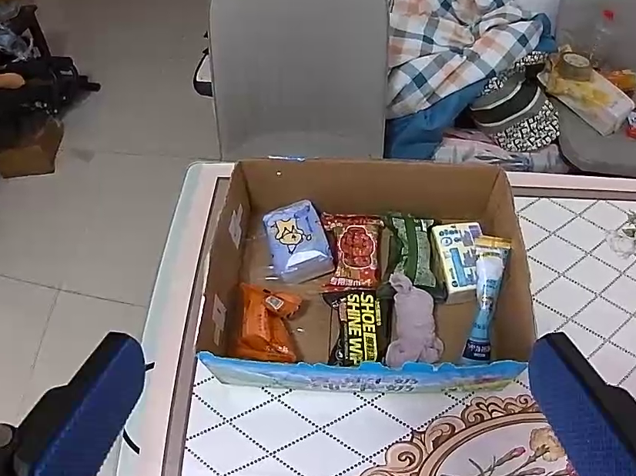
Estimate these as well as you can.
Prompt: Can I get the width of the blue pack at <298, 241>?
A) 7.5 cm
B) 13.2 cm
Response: A

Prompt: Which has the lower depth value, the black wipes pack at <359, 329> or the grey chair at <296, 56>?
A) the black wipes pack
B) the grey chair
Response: A

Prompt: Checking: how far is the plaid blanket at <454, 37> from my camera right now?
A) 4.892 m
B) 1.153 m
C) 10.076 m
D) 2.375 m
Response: B

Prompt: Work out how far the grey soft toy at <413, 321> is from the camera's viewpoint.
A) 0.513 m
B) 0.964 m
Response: A

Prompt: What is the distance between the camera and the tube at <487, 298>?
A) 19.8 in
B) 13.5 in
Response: A

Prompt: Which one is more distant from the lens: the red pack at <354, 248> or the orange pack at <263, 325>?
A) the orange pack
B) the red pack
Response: B

